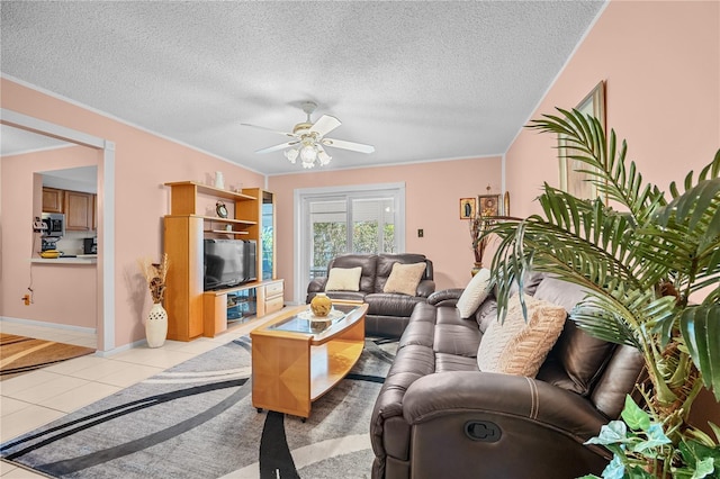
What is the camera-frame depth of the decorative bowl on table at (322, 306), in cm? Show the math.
Opposite edges: (321, 292), (321, 318)
Actual size parallel to the image plane ≈ 21.3 cm
Apparent size = 318 − 292 = 26 px
Focal length ≈ 300 px
Depth = focal length × actual size ÷ apparent size = 300 × 21.3 ÷ 26 = 245.8 cm
